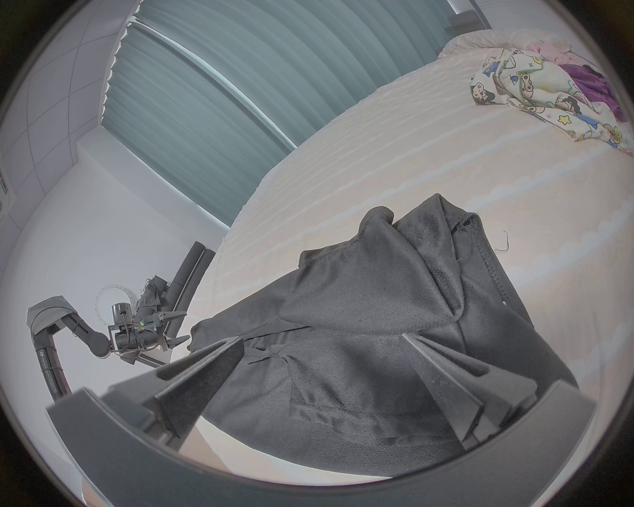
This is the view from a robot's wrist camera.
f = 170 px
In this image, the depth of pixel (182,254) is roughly 183 centimeters.
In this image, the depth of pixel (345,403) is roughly 10 centimeters.
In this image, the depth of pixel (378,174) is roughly 25 centimeters.
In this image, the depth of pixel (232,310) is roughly 30 centimeters.
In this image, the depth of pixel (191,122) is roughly 118 centimeters.
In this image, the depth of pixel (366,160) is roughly 31 centimeters.
